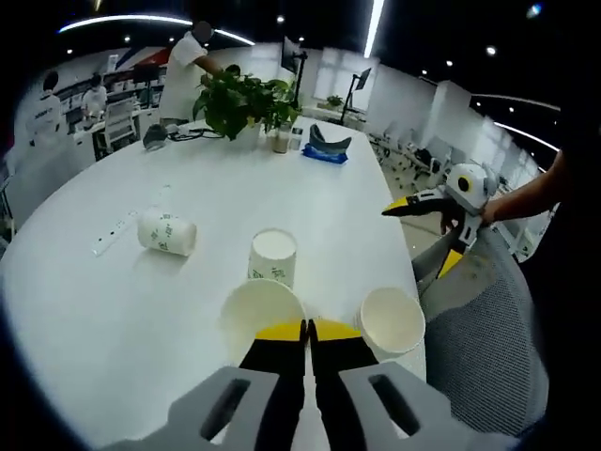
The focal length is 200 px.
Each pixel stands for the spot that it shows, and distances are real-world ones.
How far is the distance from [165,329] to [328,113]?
3.807m

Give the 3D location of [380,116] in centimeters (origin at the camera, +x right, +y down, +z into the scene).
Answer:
(208.2, -298.7, 457.7)

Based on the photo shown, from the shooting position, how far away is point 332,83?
4430mm

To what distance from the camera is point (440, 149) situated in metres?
2.552

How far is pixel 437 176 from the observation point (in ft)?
8.928

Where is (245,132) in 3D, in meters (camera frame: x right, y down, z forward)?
(-0.220, -0.344, 0.656)

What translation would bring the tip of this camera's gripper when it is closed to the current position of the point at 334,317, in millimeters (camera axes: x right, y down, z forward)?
(44, 78, 130)

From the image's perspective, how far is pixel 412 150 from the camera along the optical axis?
3271 mm

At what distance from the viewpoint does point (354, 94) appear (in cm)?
448.3

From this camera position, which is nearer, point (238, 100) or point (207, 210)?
point (207, 210)

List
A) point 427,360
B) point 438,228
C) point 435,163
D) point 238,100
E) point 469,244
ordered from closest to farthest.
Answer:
point 469,244
point 427,360
point 238,100
point 438,228
point 435,163

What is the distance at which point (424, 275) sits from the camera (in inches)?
13.62

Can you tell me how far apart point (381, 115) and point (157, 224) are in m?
5.756

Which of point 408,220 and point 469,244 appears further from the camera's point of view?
point 408,220

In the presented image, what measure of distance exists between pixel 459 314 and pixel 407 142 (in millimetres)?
4537

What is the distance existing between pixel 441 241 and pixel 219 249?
0.422 m

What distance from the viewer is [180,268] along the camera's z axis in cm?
26.0

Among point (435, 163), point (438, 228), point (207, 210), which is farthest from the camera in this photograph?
point (435, 163)

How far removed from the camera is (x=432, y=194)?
29.4cm

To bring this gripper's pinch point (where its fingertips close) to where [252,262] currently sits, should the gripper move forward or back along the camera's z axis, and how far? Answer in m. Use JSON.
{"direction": "forward", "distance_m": 0.101}

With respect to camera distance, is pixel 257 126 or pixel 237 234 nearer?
pixel 237 234

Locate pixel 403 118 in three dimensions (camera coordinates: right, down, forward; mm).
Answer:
(2714, -2923, 4421)

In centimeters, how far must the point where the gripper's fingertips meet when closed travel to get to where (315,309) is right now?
15.3

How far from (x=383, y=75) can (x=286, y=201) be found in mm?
5823

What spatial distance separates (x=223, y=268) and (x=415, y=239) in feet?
6.900

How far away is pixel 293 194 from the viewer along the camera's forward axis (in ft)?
1.615

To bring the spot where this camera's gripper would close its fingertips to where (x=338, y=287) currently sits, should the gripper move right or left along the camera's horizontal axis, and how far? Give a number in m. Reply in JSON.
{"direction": "right", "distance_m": 0.055}
